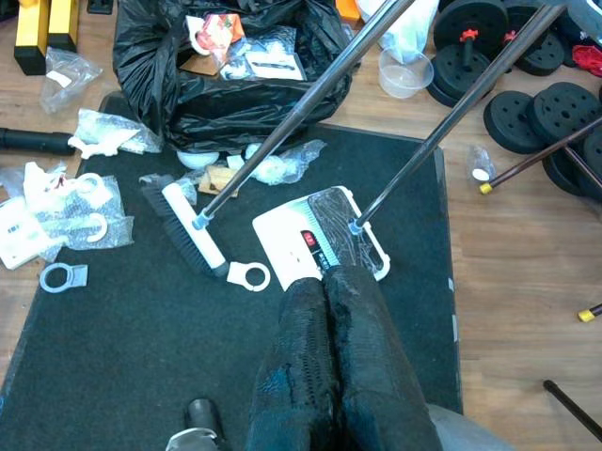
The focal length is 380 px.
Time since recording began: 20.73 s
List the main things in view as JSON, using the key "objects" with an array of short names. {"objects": ["broom", "dustpan", "dark floor mat", "black plastic bag", "black weight plates", "clear plastic container", "plastic wrapping", "wooden floor"]}
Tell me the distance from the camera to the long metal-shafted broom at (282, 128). roughly 54.7 centimeters
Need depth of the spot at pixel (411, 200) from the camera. roughly 98.7 centimeters
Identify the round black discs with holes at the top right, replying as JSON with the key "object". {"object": "weight plates"}
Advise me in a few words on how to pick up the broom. Grip its metal shaft, avoiding the bristles.
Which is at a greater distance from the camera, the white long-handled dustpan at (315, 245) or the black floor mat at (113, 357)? the white long-handled dustpan
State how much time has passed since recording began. 20.73 seconds have passed since recording began.
